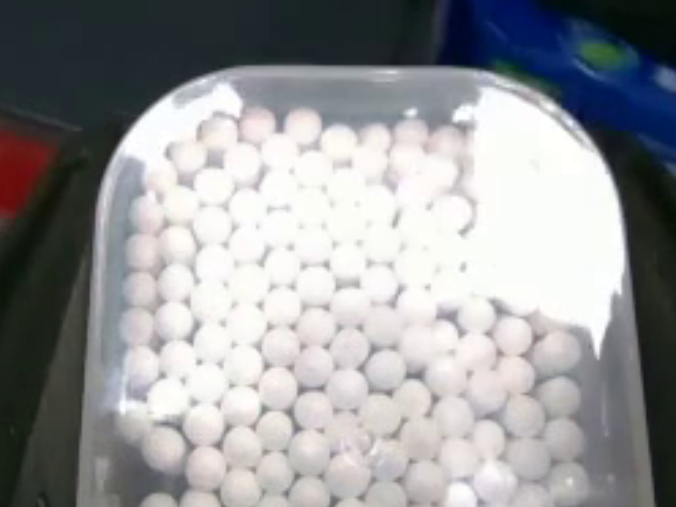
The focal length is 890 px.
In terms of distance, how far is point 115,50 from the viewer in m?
0.373

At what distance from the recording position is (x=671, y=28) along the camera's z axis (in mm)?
459

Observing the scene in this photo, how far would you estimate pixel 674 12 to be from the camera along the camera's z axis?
46.5cm

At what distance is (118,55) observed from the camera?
1.221 ft

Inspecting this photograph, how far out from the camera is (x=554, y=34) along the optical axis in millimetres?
273

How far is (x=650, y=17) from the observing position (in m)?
0.460

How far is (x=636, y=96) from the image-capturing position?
0.270m

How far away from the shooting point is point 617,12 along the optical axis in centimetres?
45.8
